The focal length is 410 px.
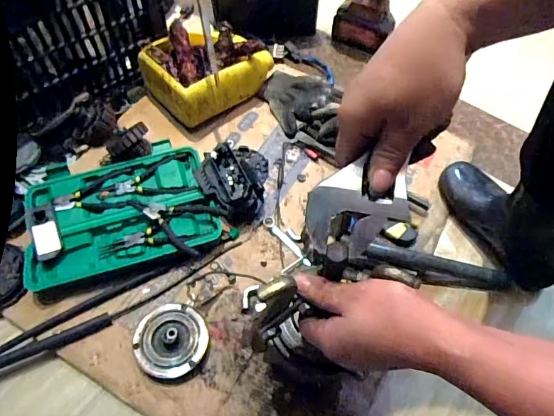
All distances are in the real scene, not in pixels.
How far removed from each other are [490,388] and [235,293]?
1.422ft

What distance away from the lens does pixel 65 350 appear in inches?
23.79

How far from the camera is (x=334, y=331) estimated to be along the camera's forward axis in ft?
1.025

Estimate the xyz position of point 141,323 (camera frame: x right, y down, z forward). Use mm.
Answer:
(-197, 167, 603)

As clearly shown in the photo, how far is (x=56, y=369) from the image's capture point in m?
0.600

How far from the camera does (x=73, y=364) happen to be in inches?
23.48

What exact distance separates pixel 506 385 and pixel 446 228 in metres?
0.479

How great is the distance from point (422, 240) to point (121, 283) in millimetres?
490

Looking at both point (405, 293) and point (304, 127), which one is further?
point (304, 127)

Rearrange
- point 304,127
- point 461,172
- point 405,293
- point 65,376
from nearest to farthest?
point 405,293
point 65,376
point 461,172
point 304,127

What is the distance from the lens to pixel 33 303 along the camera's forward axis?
2.085 feet

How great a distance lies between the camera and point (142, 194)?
0.725m

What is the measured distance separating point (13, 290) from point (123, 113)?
1.253 ft

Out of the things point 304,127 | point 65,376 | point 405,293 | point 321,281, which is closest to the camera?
point 405,293

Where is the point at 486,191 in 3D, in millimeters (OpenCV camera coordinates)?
(345, -26, 681)

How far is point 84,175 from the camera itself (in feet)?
2.417

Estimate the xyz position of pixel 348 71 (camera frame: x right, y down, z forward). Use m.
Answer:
(0.159, -0.304, 0.923)

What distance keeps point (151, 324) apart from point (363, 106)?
462 millimetres

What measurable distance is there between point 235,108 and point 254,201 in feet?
0.848

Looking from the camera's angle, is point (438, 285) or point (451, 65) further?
point (438, 285)

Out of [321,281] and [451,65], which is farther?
[321,281]

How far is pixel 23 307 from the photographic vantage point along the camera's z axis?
24.99 inches

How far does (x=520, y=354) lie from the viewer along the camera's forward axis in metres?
0.270
